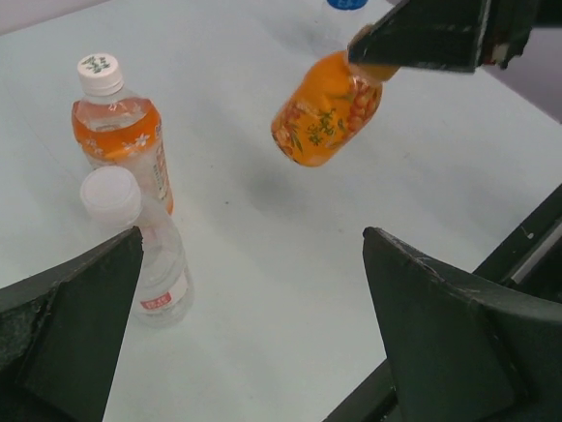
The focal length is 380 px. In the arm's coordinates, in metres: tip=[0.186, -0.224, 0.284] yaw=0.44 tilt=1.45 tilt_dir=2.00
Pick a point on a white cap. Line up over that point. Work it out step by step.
White cap: at (101, 75)
Going straight down, the gripper lands at: (229, 357)
Offset right in the image ≈ -0.101 m
Offset up in the image ≈ 0.147 m
Image right, in the arm's axes = (cos(yaw), sin(yaw)) = (cos(0.44), sin(0.44)) = (0.905, 0.426)
Image up, in the arm's axes = (-sin(yaw), cos(yaw)) = (-0.426, 0.905)
Move = offset right × image right + offset up × image up = -0.101 × (0.905, 0.426) + 0.147 × (-0.426, 0.905) = (-0.154, 0.090) m
Goal = tip + move = (0.186, -0.224) + (-0.154, 0.090) = (0.032, -0.134) m
Distance to move = √((-0.154)² + 0.090²) = 0.178 m
Lined up before moving (within 0.02 m)? 0.178 ≥ 0.02, so no
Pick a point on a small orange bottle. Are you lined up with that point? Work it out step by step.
Small orange bottle: at (337, 98)
Going straight down, the gripper lands at: (229, 357)
Offset right in the image ≈ 0.069 m
Offset up in the image ≈ 0.144 m
Image right, in the arm's axes = (cos(yaw), sin(yaw)) = (cos(0.44), sin(0.44)) = (0.905, 0.426)
Image up, in the arm's axes = (-sin(yaw), cos(yaw)) = (-0.426, 0.905)
Move = offset right × image right + offset up × image up = 0.069 × (0.905, 0.426) + 0.144 × (-0.426, 0.905) = (0.001, 0.160) m
Goal = tip + move = (0.186, -0.224) + (0.001, 0.160) = (0.187, -0.064) m
Distance to move = √(0.001² + 0.160²) = 0.160 m
Lined up (within 0.02 m)? 0.160 ≥ 0.02, so no
